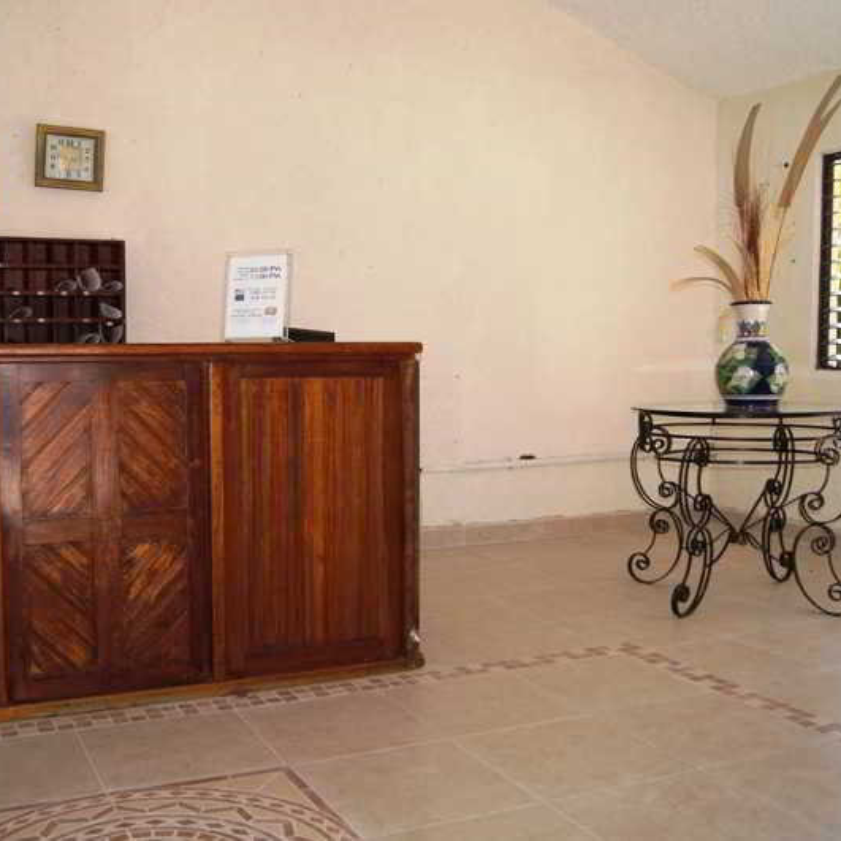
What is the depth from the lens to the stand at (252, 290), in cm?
353.1
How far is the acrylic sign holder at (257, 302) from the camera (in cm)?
353.1
